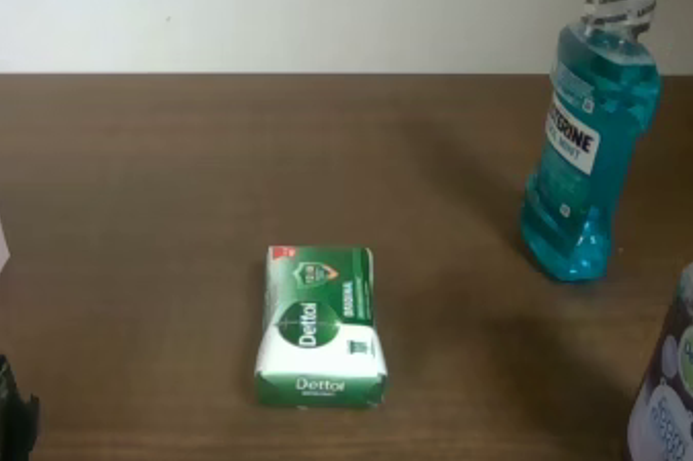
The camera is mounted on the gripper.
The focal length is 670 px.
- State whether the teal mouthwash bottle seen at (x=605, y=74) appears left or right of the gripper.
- Should be right.
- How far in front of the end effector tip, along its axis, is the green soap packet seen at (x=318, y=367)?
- Something like 0.148 m.
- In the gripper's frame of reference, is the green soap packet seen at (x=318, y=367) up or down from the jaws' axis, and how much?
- The TCP, moving up or down in gripper coordinates to center on the green soap packet seen at (x=318, y=367), needs to go 0.134 m down.
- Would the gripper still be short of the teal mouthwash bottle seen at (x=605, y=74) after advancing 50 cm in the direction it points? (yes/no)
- No.
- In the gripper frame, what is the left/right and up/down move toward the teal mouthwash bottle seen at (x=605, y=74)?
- You'd move 0.130 m to the right and 0.032 m down.
